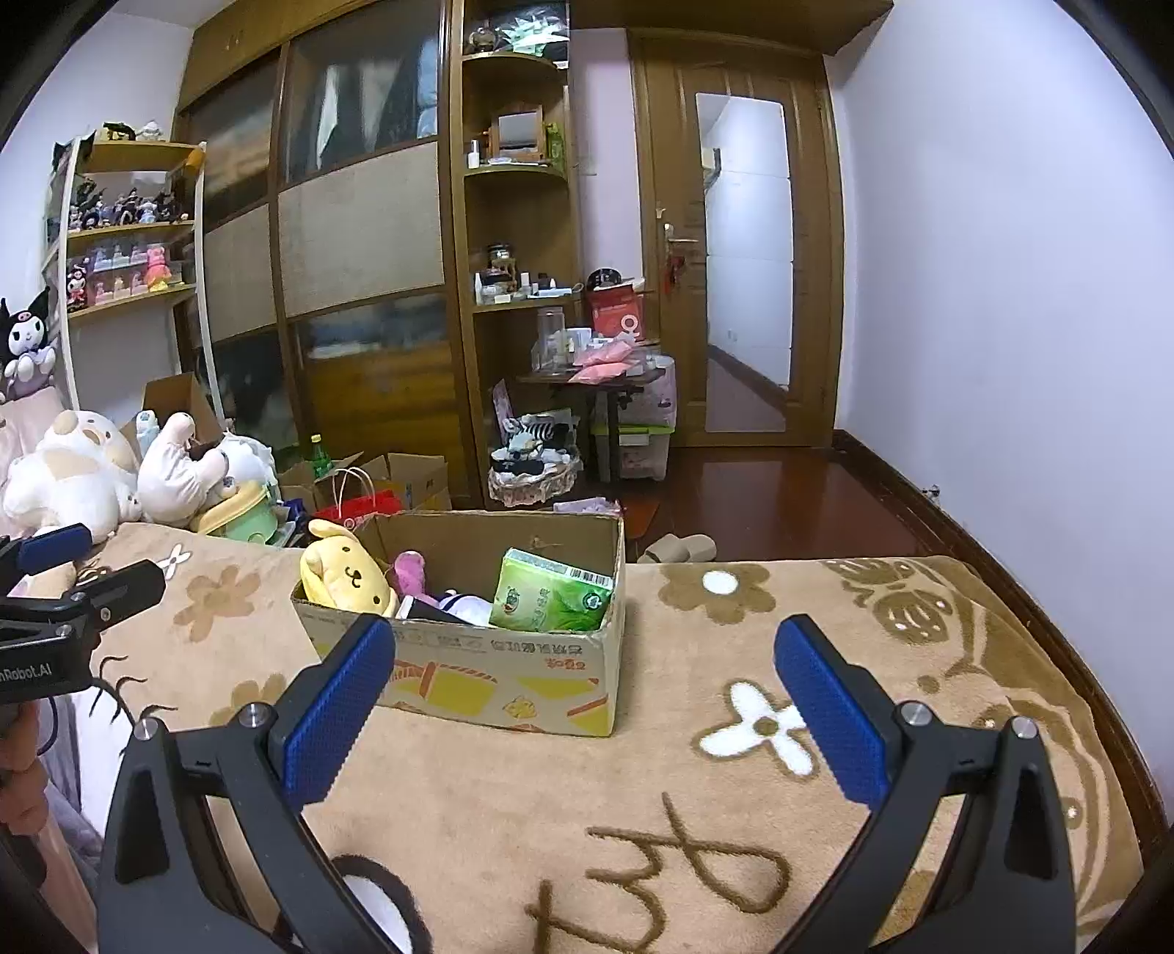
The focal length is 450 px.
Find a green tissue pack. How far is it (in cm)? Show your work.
Pixel: (551, 599)
Edge pixels: (497, 586), (608, 609)
Size in the image = √((608 − 497)² + (609 − 586)²) = 113 px
Actual size ≈ 7.4 cm
Distance = focal length × actual size / size in the image = 450 × 7.4 / 113 = 29.5 cm
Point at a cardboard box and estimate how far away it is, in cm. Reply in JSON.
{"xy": [513, 674], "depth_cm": 27.3}
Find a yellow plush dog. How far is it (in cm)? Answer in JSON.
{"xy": [344, 577], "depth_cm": 29.7}
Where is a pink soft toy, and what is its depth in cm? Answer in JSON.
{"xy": [410, 571], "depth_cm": 37.7}
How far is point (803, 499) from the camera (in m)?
1.582
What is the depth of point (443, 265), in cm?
118.9
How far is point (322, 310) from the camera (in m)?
1.249
